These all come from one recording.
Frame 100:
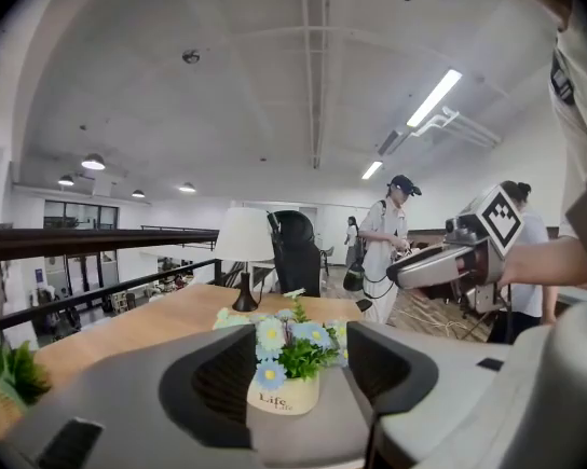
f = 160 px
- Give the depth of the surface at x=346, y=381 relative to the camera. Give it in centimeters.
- 23.9 cm.
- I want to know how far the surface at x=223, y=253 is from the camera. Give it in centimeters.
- 47.6 cm or so.
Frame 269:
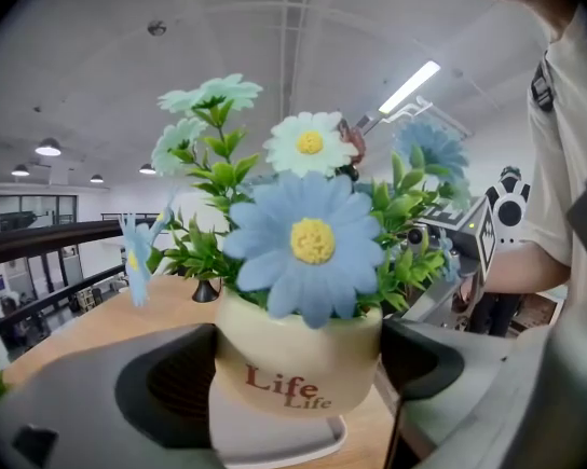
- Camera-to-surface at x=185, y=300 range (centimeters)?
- About 48.2 cm from the camera.
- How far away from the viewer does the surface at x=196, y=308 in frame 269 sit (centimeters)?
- About 44.7 cm from the camera.
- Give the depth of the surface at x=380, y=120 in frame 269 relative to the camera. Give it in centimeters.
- Roughly 223.5 cm.
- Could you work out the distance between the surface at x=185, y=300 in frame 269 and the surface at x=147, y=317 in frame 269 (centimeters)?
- Around 14.6 cm.
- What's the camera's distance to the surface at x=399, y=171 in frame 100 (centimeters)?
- The camera is 413.5 cm from the surface at x=399, y=171 in frame 100.
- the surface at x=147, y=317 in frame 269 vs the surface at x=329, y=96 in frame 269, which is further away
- I'd go with the surface at x=329, y=96 in frame 269.
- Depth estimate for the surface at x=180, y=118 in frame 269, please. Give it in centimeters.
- I'd estimate 281.6 cm.
